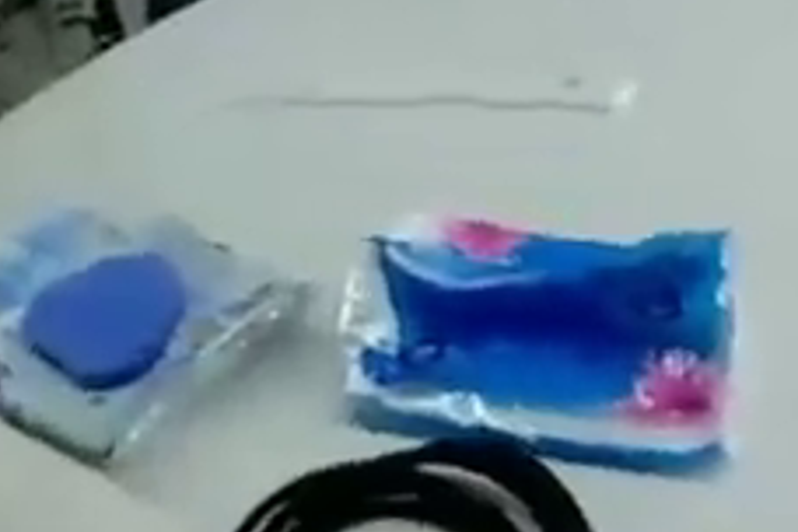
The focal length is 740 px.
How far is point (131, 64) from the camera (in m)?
0.795
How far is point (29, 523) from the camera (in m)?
0.253
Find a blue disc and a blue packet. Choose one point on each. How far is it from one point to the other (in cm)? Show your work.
Blue disc: at (106, 320), depth: about 32.4 cm
Blue packet: at (582, 351), depth: about 24.8 cm
Difference across the image: about 20.0 cm
Depth difference = 32.4 - 24.8 = 7.6 cm
Total distance = sqrt(difference across the image^2 + depth difference^2) = sqrt(20.0^2 + 7.6^2) = 21.4 cm
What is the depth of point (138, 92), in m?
0.672
